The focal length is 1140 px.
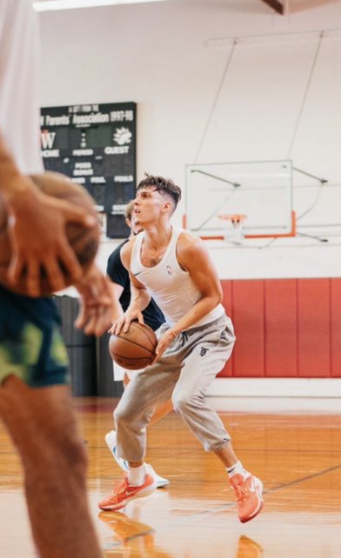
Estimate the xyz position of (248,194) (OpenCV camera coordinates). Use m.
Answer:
(1.13, -1.23, 16.62)

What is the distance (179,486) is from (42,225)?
5.27 meters

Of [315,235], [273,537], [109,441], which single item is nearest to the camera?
[273,537]

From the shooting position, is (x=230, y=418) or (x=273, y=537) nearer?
(x=273, y=537)

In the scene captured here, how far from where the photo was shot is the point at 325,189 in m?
17.5

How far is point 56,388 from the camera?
2.05 m

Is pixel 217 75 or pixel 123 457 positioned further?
pixel 217 75

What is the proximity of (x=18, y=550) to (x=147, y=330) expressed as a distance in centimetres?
148

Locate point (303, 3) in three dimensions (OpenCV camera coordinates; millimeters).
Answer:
(2063, -4286, 17854)

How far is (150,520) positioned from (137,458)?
1.11ft

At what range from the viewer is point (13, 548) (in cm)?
473

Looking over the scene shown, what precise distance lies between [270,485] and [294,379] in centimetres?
1070

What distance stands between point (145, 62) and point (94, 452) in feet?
35.3

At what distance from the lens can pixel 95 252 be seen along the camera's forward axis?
206 cm

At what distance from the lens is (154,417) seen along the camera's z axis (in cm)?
632

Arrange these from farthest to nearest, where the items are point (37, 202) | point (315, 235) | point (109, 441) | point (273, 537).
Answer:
point (315, 235)
point (109, 441)
point (273, 537)
point (37, 202)

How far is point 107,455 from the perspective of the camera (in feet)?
28.7

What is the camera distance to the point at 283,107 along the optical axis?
1776 cm

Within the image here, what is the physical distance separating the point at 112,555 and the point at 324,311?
13.1 m

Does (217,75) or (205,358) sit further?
(217,75)

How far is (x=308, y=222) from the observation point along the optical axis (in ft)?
57.7

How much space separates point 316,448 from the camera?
959cm

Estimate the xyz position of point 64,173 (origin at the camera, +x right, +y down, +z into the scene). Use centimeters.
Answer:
(-168, -168, 1810)
